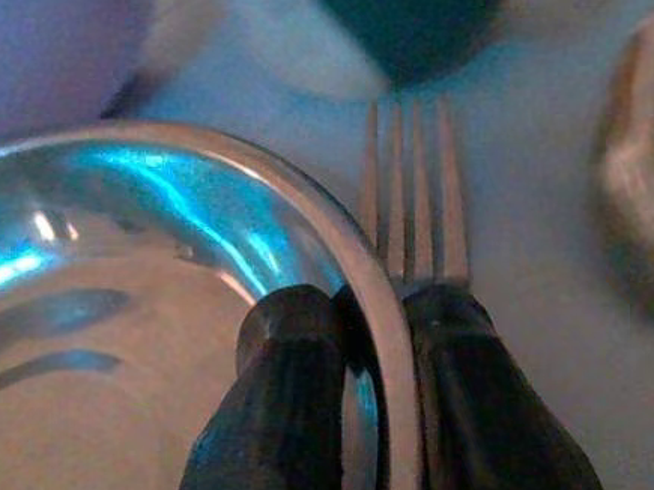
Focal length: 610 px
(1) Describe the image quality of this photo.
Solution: The photo is grainy and soft, with blurry objects around the edges.
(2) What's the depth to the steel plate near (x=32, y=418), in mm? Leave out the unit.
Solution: 121
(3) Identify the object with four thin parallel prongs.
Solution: It is a fork.
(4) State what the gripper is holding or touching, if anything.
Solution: The rim of a shiny metal dish
